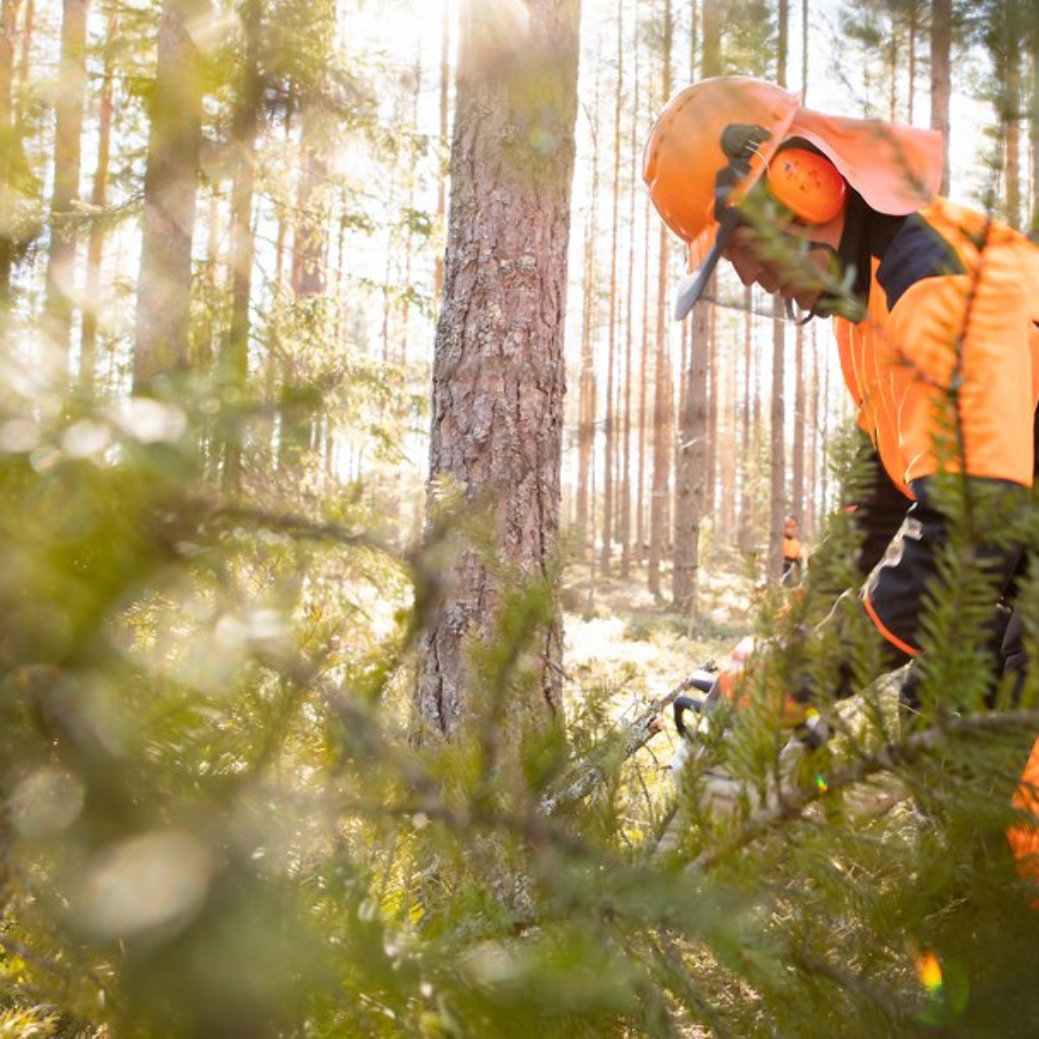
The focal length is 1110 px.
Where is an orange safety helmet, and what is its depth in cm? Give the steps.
Location: (759, 144)
Endpoints: (645, 175), (942, 154)
Span in the image = sqrt((942 - 645)**2 + (175 - 154)**2) = 298 px
Physical span ~ 42.9 cm
Distance = focal length * physical span / span in the image = 1110 * 42.9 / 298 = 159.8 cm
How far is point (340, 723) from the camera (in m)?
0.860
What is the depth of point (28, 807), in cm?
78.5
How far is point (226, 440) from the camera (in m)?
0.810
